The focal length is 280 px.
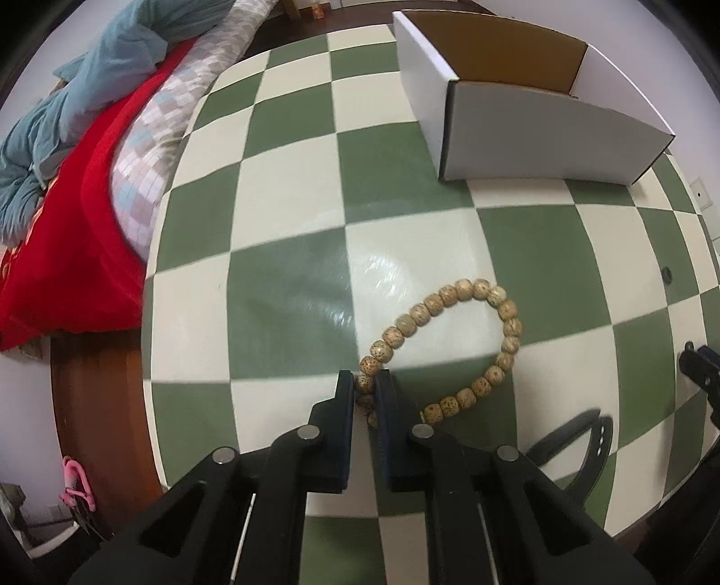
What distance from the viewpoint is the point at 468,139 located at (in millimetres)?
112

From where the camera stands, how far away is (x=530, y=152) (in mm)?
116

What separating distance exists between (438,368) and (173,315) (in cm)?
16.9

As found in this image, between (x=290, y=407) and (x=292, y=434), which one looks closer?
(x=292, y=434)

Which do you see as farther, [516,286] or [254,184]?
[254,184]

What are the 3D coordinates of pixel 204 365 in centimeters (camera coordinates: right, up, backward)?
(-9.6, -3.6, -14.5)

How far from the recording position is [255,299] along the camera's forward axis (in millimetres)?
148

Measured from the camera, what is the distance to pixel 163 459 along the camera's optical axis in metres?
0.135

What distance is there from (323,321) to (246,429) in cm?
7.6

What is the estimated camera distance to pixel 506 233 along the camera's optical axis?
0.443ft

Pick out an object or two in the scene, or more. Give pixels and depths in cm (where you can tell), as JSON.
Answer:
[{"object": "tan beaded bracelet", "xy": [468, 342]}, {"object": "open white box", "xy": [531, 103], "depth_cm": 8.2}]

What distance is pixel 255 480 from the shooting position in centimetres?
5.9

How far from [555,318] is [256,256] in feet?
0.569

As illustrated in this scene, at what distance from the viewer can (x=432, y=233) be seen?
141 millimetres

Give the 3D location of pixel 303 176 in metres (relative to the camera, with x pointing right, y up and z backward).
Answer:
(-0.038, 0.084, -0.162)

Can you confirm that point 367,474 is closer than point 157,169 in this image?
Yes

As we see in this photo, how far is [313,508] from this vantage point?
0.119m

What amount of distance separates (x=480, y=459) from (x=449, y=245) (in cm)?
10.7
